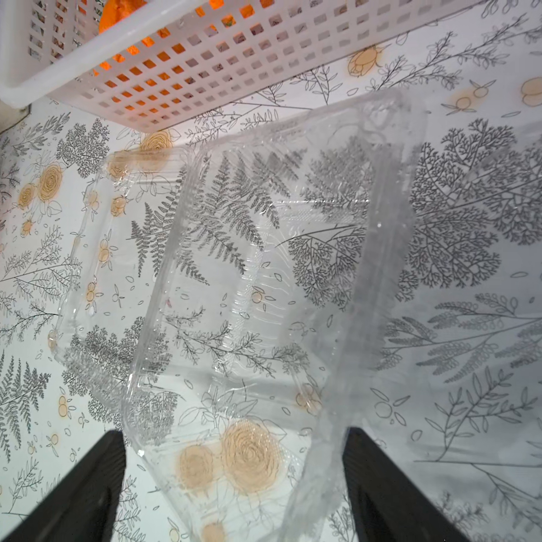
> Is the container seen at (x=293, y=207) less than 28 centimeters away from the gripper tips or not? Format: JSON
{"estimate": true}
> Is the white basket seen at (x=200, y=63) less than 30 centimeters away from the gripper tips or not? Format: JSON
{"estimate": true}
